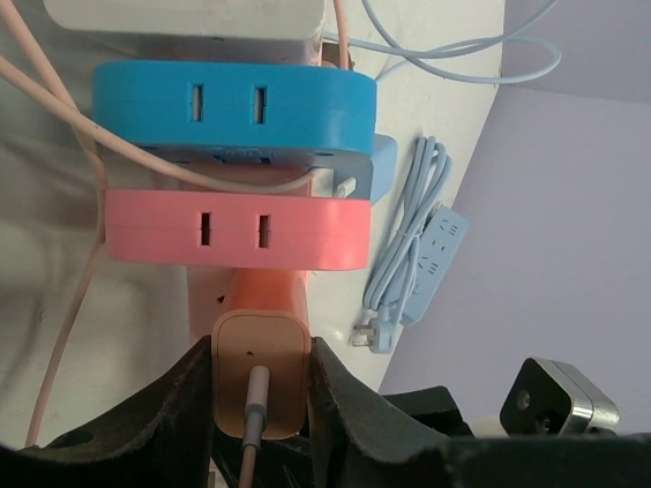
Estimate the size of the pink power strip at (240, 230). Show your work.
Physical span ≈ 6.6 cm
Opposite edges: (106, 224), (368, 236)
Span in pixels = √((368 − 106)² + (236 − 224)²) = 262 px
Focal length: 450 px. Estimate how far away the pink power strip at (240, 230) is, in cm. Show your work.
Depth = focal length × physical span / span in pixels = 450 × 6.6 / 262 = 11.3 cm
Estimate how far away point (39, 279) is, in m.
0.139
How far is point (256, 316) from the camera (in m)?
0.122
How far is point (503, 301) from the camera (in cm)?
68.5
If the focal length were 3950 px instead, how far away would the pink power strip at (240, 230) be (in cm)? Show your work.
Depth = focal length × physical span / span in pixels = 3950 × 6.6 / 262 = 99.5 cm
